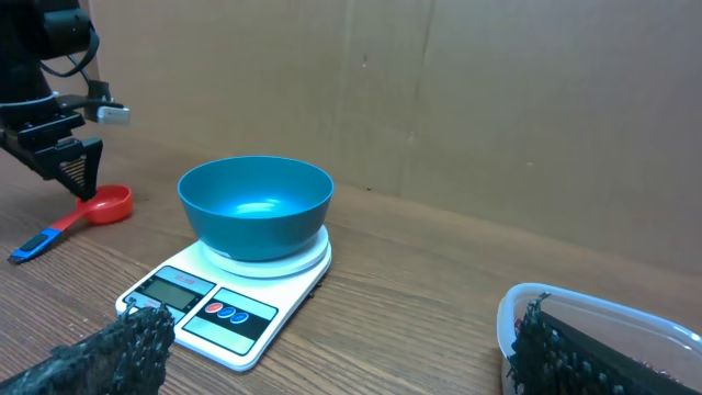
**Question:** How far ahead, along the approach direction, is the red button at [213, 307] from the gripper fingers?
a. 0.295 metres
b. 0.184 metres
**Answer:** b

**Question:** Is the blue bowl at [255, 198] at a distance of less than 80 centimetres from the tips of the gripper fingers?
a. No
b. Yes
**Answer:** b

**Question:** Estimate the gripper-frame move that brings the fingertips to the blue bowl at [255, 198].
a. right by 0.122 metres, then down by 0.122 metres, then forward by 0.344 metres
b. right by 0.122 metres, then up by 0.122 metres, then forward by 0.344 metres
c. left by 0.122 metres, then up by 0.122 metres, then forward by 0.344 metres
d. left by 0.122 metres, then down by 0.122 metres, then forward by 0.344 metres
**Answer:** d

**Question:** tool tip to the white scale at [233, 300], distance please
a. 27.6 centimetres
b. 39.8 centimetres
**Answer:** a

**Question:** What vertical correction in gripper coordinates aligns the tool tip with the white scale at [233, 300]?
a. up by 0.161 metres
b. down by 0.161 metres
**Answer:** b

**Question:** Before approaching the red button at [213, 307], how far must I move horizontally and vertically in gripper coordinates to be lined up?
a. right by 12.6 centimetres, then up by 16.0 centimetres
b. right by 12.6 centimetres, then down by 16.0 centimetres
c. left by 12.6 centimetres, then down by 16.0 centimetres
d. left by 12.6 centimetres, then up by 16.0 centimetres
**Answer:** c

